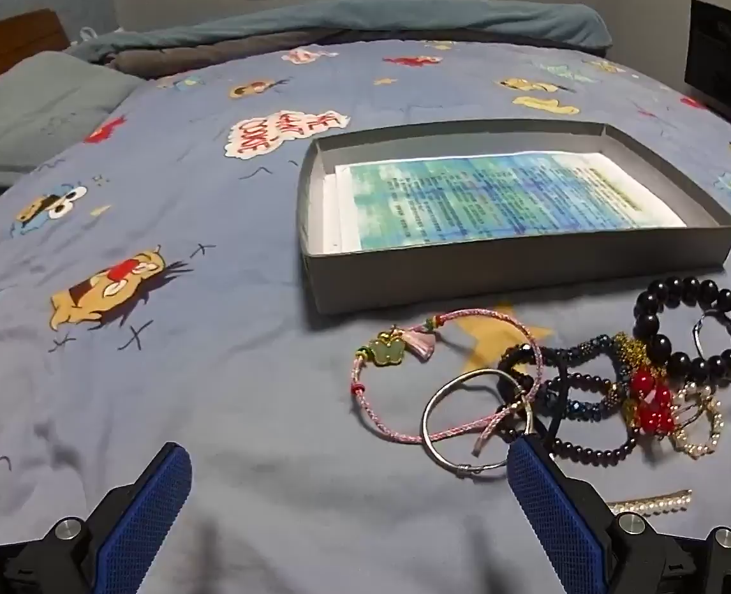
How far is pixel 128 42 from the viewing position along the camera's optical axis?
91.6 cm

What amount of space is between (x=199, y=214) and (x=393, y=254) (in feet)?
0.679

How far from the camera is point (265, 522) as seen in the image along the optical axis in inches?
5.14

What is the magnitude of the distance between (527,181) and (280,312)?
0.226 metres

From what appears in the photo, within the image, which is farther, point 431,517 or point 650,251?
point 650,251

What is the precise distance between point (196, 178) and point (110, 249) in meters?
0.120

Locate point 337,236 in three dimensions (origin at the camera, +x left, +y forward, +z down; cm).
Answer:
(1.8, 25.4, -3.9)

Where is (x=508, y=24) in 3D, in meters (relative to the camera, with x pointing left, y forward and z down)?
(-0.458, 0.979, -0.882)

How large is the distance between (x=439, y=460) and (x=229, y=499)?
0.087 m

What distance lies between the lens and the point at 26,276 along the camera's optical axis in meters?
0.273

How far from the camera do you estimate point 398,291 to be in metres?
0.192

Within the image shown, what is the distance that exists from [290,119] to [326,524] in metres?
0.462

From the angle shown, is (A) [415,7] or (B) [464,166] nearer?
(B) [464,166]

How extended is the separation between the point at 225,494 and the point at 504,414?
0.122 m

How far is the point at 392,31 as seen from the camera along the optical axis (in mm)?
1017

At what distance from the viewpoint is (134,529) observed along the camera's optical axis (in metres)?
0.065

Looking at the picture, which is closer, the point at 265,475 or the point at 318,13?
the point at 265,475

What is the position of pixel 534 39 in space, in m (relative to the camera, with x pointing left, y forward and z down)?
(-0.549, 0.989, -0.846)

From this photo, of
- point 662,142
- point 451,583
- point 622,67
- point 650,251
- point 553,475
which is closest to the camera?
point 553,475

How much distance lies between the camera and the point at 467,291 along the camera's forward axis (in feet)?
0.647

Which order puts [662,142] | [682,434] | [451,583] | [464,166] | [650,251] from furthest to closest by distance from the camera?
[662,142] > [464,166] > [650,251] > [682,434] > [451,583]

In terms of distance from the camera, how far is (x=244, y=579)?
115 millimetres

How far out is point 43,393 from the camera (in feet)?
0.547
